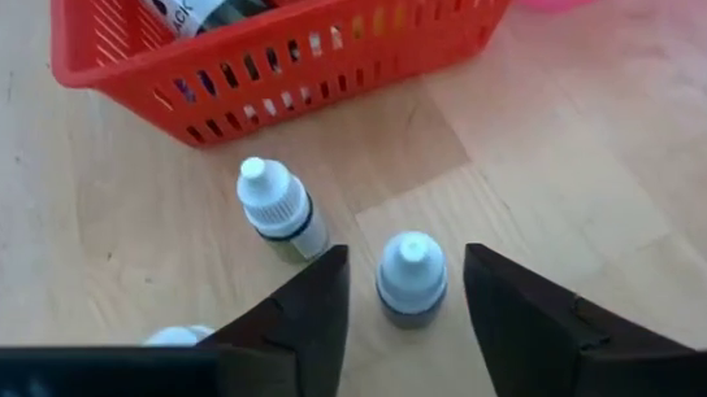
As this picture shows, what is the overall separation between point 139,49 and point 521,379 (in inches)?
6.39

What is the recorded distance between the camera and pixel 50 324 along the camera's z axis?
143 mm

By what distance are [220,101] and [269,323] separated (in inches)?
3.77

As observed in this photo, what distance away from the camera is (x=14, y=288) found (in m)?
0.15

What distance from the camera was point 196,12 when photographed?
143 mm

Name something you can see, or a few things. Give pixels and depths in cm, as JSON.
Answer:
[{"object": "tiny white-capped dropper bottle", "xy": [411, 276], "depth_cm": 9.9}]

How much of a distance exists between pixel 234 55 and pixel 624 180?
13.7 centimetres

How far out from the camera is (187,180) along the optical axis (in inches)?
6.42

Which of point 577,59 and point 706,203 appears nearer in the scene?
point 706,203

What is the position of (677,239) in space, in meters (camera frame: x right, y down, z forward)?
(0.106, 0.013, 0.134)

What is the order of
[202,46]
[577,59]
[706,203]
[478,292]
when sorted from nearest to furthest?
1. [478,292]
2. [202,46]
3. [706,203]
4. [577,59]

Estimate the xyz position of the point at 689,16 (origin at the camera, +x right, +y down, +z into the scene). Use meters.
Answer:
(0.147, -0.080, 0.176)

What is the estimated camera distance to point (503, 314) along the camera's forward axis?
0.08m

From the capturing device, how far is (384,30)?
13.8 centimetres

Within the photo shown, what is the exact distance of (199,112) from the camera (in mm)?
141

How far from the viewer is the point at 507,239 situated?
0.14 meters

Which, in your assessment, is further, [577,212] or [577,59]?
[577,59]

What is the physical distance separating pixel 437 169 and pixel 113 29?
0.402 feet
